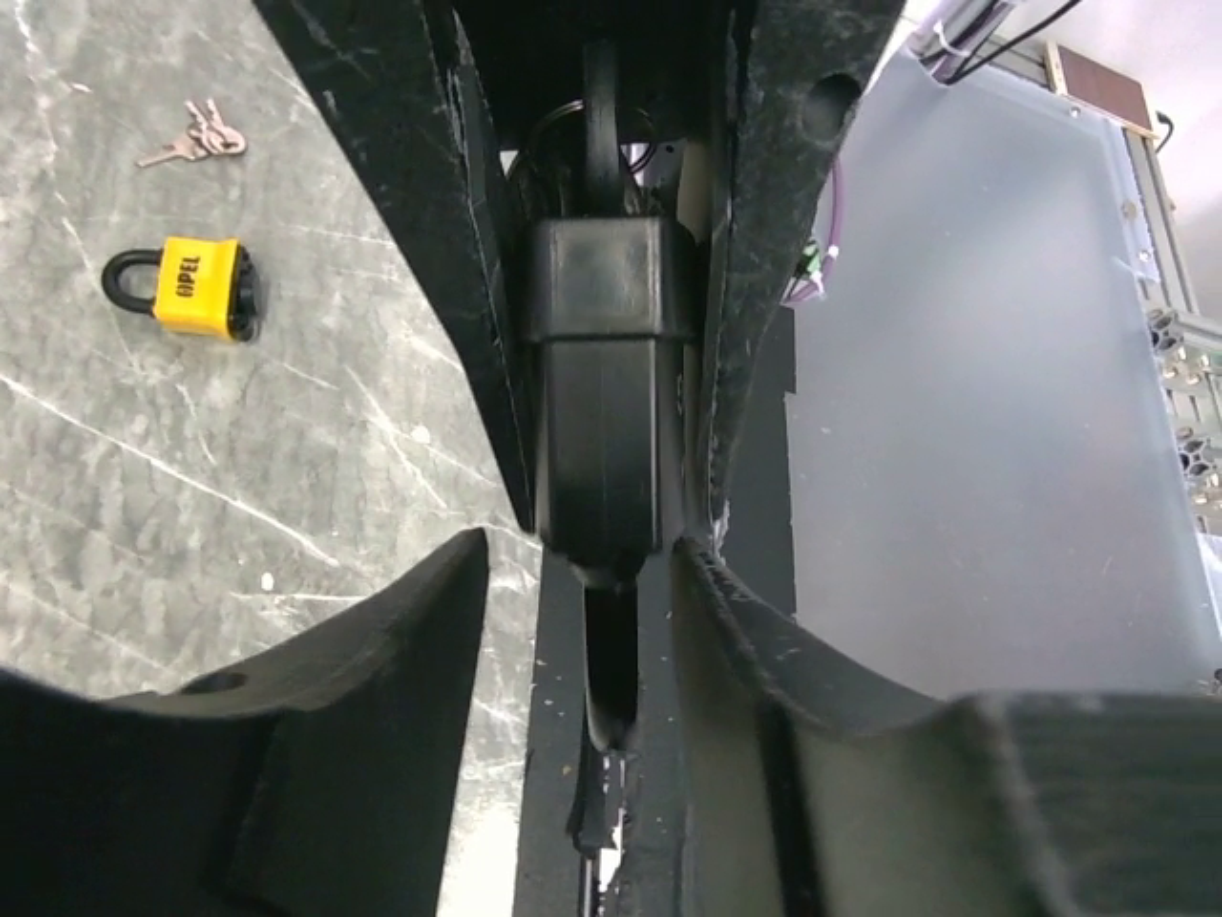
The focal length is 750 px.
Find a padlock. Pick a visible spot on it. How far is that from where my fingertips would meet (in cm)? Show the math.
Where the fingertips would meet: pixel (578, 552), depth ~ 14.9 cm
Padlock: pixel (205, 277), depth ~ 36.1 cm
Ahead = object depth - fingertip depth = 36.1 - 14.9 = 21.2 cm
Right of the fingertips ~ -19.1 cm
Down from the fingertips ~ -10.8 cm
Total distance = sqrt(ahead**2 + right**2 + down**2) = sqrt(21.2**2 + (-19.1)**2 + (-10.8)**2) = 30.5 cm
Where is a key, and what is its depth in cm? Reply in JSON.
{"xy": [180, 148], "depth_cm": 40.8}
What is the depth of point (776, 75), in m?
0.091
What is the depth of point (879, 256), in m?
0.568
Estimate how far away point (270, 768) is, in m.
0.057
